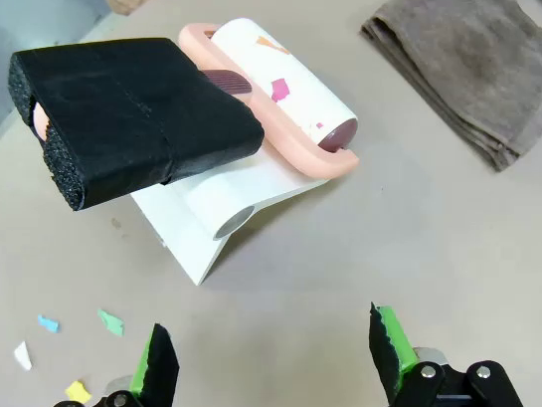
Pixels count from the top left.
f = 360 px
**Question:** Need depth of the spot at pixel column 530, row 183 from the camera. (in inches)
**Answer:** 9.0 inches

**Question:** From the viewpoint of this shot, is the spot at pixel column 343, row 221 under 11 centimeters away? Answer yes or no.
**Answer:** No

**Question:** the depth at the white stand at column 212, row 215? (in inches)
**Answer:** 6.1 inches

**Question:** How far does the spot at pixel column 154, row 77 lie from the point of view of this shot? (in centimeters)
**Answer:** 13.9 centimeters

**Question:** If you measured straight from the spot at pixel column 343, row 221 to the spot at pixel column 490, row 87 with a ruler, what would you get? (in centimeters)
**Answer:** 16.4 centimeters

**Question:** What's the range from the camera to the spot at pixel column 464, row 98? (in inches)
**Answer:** 9.4 inches

